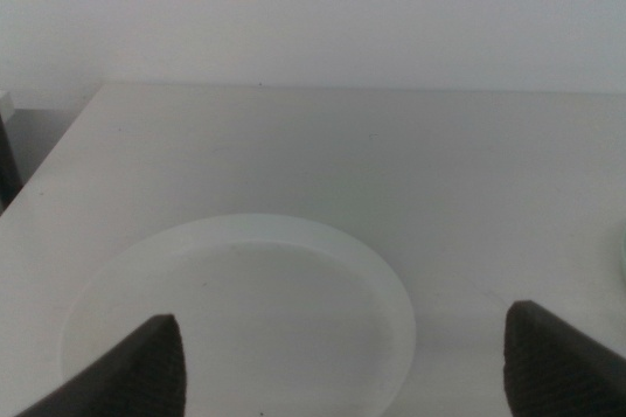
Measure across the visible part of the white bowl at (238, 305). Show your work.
Real size ≈ 19.8 cm
Edges: (70, 317), (414, 317)
Size in pixels = 414 - 70 = 344 px
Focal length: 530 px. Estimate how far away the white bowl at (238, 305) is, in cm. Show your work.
Depth = focal length × real size / size in pixels = 530 × 19.8 / 344 = 30.5 cm
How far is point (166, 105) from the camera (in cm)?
58.5
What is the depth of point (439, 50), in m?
0.610
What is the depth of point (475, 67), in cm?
62.2
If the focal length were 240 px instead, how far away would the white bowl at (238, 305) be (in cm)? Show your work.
Depth = focal length × real size / size in pixels = 240 × 19.8 / 344 = 13.8 cm
